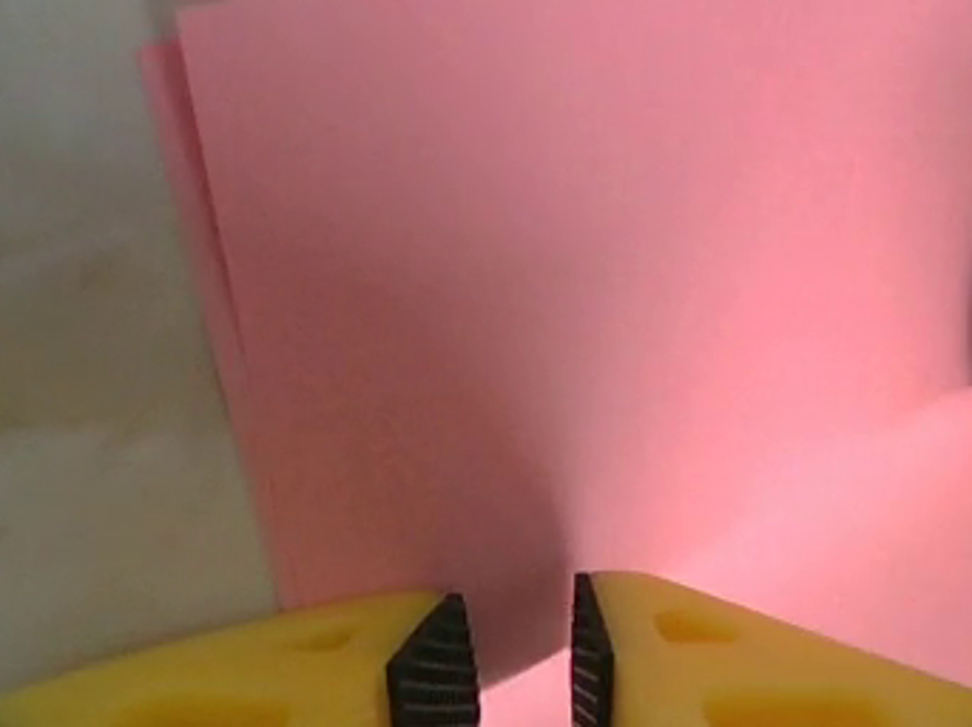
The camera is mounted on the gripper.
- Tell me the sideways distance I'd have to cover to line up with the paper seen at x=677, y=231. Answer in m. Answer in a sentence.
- Lining my fingers up with the paper seen at x=677, y=231 takes a sideways move of 0.013 m to the right.
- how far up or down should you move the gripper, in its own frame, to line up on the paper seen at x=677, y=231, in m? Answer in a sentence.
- The vertical component of the paper seen at x=677, y=231's offset from the gripper axis, in the wrist image, is 0.036 m up.
